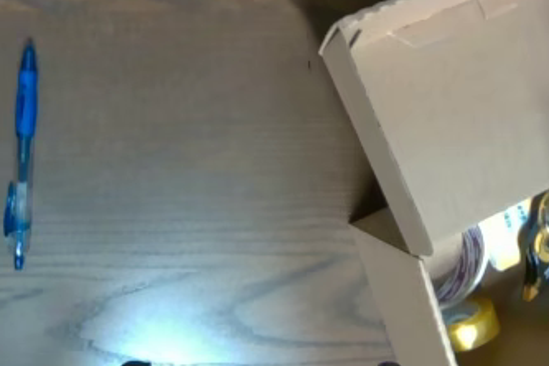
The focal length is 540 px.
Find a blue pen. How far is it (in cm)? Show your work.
Location: (17, 201)
Opposite edges: (14, 266), (29, 42)
Size in the image = √((29 - 14)² + (266 - 42)²) = 225 px
Real size ≈ 14.5 cm
Distance from the camera = focal length × real size / size in the image = 540 × 14.5 / 225 = 34.8 cm
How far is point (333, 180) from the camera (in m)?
0.405
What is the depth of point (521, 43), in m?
0.340
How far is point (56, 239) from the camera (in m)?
0.360
